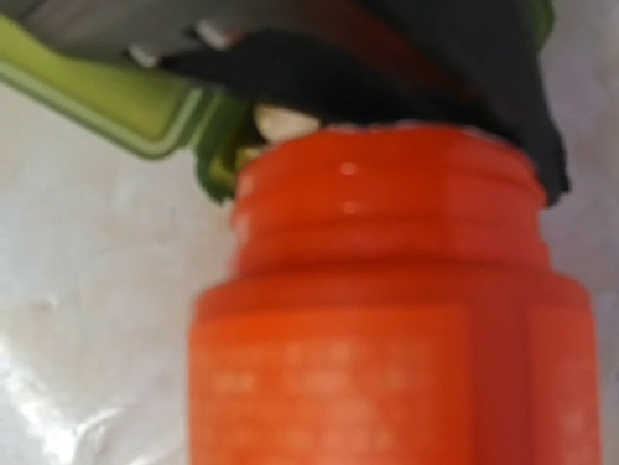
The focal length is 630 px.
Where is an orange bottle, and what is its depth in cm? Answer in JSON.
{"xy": [394, 355], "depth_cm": 5.5}
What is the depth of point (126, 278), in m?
0.12
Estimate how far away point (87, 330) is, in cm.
11.7
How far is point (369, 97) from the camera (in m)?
0.09
